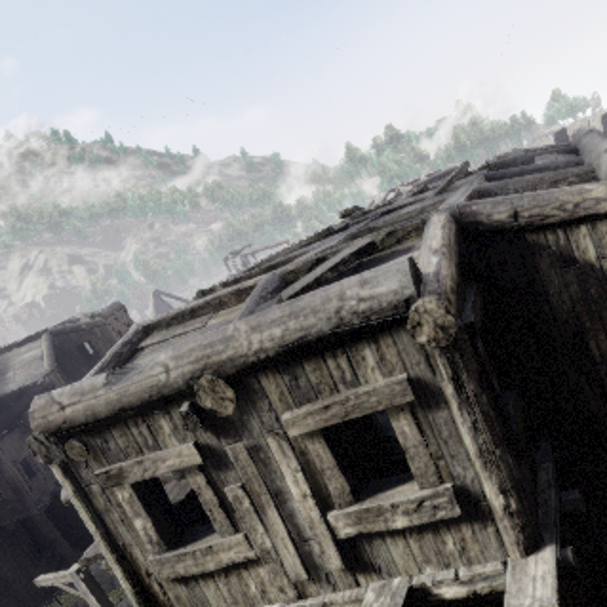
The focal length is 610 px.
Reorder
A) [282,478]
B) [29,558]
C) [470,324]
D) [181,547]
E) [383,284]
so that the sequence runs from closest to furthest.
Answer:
[383,284], [470,324], [282,478], [181,547], [29,558]

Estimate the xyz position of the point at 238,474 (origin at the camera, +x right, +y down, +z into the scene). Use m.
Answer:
(-0.65, 1.78, 6.30)

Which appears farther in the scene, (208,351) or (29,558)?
(29,558)

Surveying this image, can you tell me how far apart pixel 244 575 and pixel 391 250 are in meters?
4.07

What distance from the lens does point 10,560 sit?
26239 millimetres

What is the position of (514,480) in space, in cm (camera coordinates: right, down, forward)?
(196, 164, 527)

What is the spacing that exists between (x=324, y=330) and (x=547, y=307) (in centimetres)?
312

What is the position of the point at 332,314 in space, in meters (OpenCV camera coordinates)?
(0.27, 0.12, 5.44)

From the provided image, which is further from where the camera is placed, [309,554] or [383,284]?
[309,554]

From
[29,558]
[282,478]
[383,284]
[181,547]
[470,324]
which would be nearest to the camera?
[383,284]

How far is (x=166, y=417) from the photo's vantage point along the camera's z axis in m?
6.42

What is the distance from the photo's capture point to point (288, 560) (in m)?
6.29

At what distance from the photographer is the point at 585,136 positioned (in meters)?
11.8

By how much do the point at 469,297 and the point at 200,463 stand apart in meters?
3.28

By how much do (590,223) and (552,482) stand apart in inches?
116

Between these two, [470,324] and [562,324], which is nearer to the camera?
[470,324]

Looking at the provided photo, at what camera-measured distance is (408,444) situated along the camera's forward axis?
5.48 m

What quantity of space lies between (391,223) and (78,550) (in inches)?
1075

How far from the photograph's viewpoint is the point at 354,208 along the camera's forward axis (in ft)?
47.2

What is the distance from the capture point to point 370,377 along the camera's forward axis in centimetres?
553

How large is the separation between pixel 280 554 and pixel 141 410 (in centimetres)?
207

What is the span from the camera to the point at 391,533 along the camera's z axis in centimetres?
582

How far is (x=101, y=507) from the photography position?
7.02 metres
